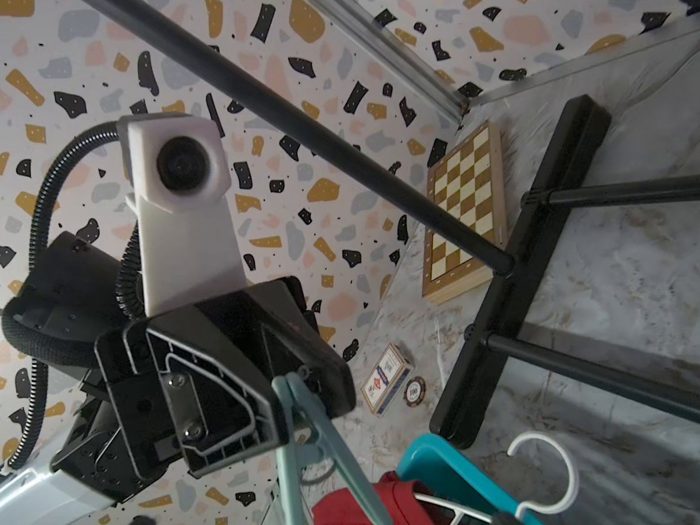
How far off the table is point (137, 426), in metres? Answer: 0.343 m.
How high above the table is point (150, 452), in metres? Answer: 0.334 m.
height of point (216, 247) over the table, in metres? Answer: 0.342 m.
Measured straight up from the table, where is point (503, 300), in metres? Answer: 0.033 m.
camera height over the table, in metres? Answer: 0.360 m.
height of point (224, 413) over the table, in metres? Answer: 0.318 m.
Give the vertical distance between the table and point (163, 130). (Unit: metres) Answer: 0.377 m.
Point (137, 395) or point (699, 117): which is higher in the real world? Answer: Point (137, 395).
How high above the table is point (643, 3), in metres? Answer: 0.017 m.
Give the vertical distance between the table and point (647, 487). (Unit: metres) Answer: 0.000 m.
